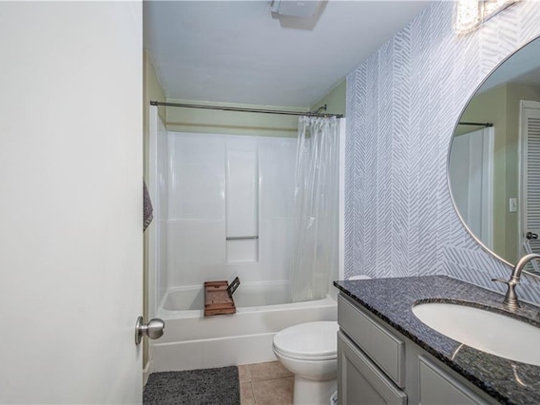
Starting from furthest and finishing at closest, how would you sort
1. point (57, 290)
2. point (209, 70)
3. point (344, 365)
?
point (209, 70) > point (344, 365) > point (57, 290)

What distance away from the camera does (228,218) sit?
2.98 m

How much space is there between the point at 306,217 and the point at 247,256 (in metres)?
0.97

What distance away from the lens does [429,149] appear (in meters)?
1.46

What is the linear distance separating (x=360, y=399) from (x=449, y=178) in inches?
42.2

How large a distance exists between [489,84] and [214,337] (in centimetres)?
227

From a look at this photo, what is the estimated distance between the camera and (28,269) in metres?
0.32

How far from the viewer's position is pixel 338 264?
7.91 ft

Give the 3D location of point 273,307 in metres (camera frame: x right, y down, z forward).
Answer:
(0.03, 0.88, 2.24)

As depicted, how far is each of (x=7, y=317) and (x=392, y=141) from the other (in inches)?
74.8

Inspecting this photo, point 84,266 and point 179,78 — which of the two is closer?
point 84,266

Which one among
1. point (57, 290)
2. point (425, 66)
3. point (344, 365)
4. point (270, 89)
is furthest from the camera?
point (270, 89)

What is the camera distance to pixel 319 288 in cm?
243

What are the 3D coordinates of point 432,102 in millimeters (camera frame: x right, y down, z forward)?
(862, -534, 1439)

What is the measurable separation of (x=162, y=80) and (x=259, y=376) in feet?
8.41

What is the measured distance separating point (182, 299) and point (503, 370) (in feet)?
8.81

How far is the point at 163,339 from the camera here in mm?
2008

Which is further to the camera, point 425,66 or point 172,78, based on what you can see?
point 172,78

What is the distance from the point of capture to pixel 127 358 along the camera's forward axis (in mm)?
673

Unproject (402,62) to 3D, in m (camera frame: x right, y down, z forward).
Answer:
(0.82, -0.86, 1.66)

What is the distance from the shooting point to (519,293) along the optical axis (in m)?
1.02

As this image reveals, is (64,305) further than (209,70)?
No

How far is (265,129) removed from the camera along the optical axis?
3072mm
